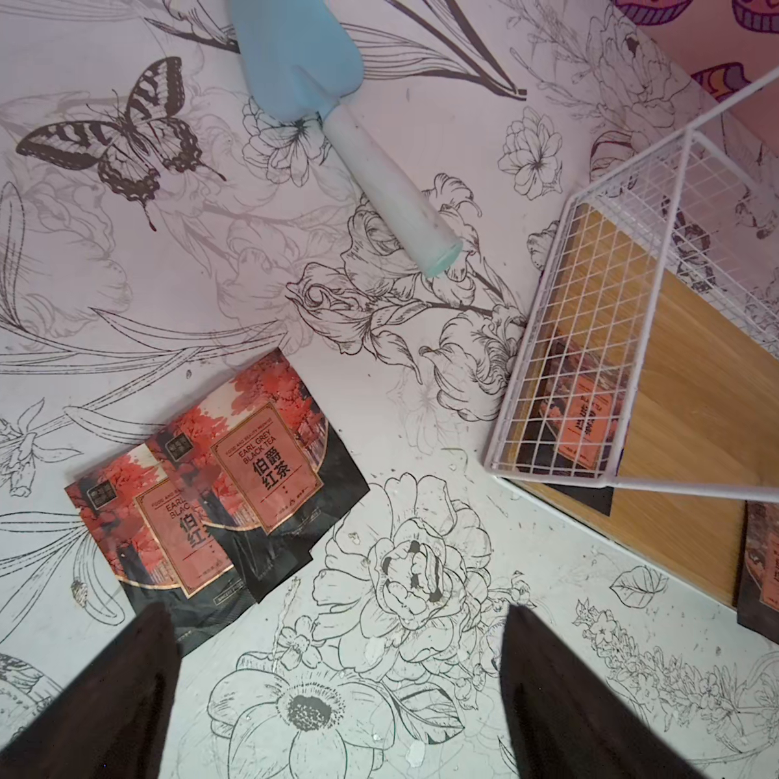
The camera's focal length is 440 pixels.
Question: remaining TCP advance to the light blue trowel?
(a) 238 mm (b) 127 mm (c) 445 mm
Answer: (a) 238 mm

Question: What lateral and vertical jog brings the TCP onto the line toward the light blue trowel?
(a) right 24 mm and up 132 mm (b) right 24 mm and down 132 mm (c) left 24 mm and down 132 mm (d) left 24 mm and up 132 mm
Answer: (d) left 24 mm and up 132 mm

